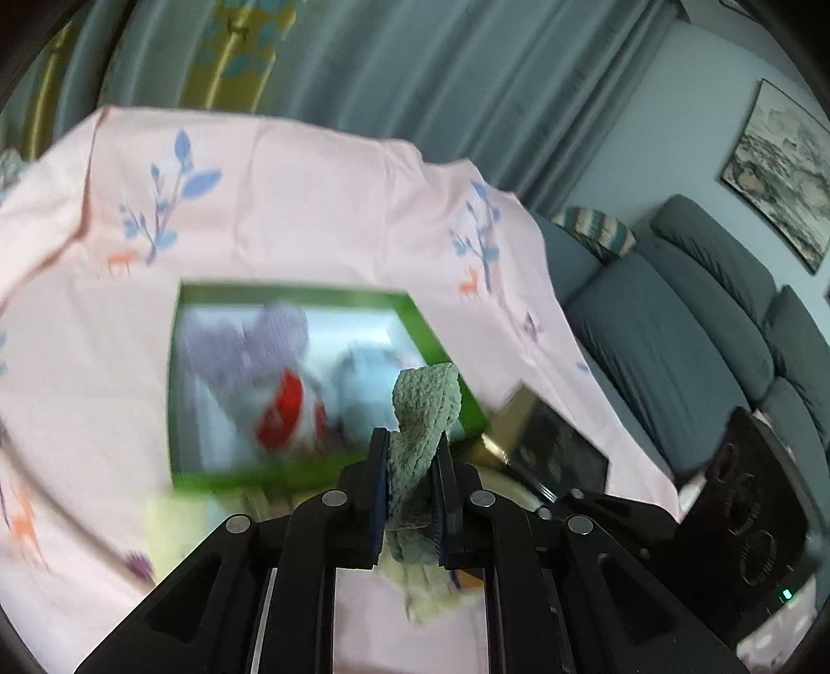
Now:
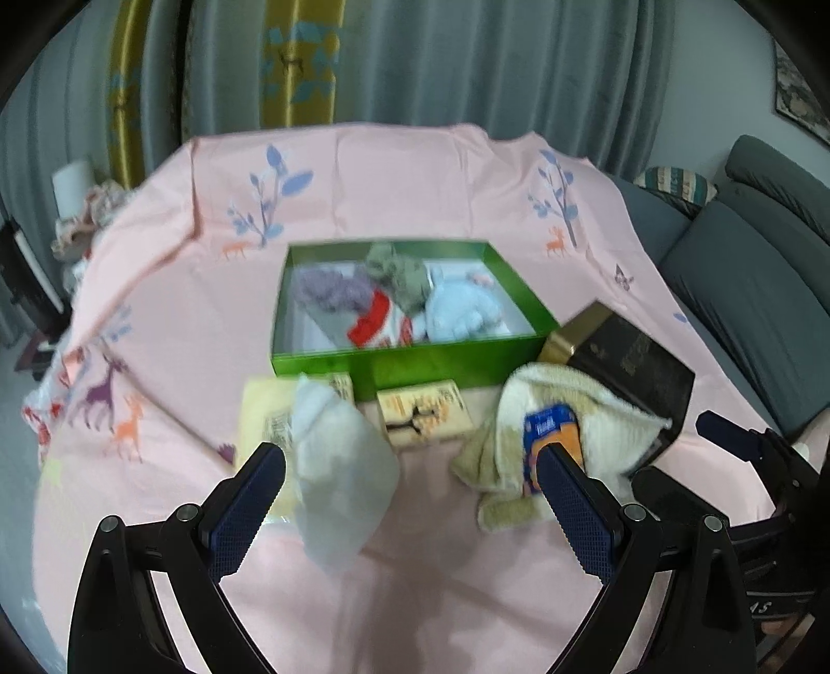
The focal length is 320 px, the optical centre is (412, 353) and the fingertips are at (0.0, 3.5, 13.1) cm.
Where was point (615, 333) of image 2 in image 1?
[541, 429]
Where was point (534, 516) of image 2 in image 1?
[460, 608]
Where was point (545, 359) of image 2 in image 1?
[473, 460]
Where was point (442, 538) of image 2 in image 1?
[378, 641]
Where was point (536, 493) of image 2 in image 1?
[461, 589]
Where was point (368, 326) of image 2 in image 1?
[279, 423]
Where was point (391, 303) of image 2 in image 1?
[304, 388]
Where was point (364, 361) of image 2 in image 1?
[278, 477]
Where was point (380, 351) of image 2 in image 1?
[295, 464]
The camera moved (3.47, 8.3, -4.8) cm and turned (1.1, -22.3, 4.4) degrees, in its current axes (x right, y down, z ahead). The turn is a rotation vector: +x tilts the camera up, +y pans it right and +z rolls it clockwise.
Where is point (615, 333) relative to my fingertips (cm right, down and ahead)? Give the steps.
Match in image 1: (541, 429)
Lens distortion: too large to triangulate
Depth ~ 26.6 cm
Right of the camera ~ 19.7 cm
Down from the camera ~ -2.0 cm
From the fingertips = (right, down, depth) - fingertips = (19.7, -2.0, 26.6) - (0.0, 3.5, 13.1) = (19.7, -5.5, 13.5) cm
Between the fingers? no
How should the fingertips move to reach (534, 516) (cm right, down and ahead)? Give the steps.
Match in image 1: (460, 608)
Lens distortion: too large to triangulate
Depth ~ 22.0 cm
Right of the camera ~ 9.8 cm
Down from the camera ~ 13.1 cm
From the fingertips = (right, down, depth) - fingertips = (9.8, 13.1, 22.0) - (0.0, 3.5, 13.1) = (9.8, 9.6, 8.9) cm
Between the fingers? no
